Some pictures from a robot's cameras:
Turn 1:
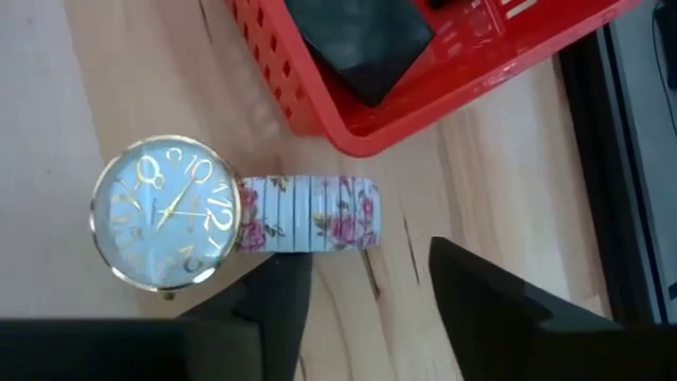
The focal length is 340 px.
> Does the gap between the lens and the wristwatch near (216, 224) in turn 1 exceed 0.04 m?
yes
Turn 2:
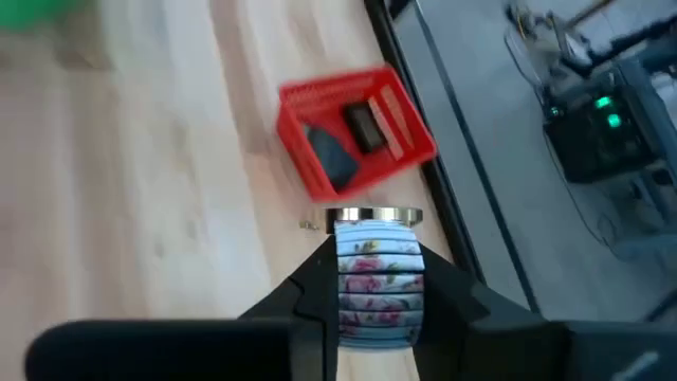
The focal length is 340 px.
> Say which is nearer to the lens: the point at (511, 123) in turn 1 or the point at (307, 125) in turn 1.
the point at (307, 125) in turn 1
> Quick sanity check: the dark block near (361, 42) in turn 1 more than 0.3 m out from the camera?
no
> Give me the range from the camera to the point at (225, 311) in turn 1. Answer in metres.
about 0.061 m
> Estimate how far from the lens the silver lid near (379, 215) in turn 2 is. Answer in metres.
about 0.105 m
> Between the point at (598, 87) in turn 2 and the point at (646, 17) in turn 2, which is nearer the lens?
the point at (598, 87) in turn 2
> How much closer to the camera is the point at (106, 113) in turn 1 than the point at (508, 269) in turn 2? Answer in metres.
1.705 m
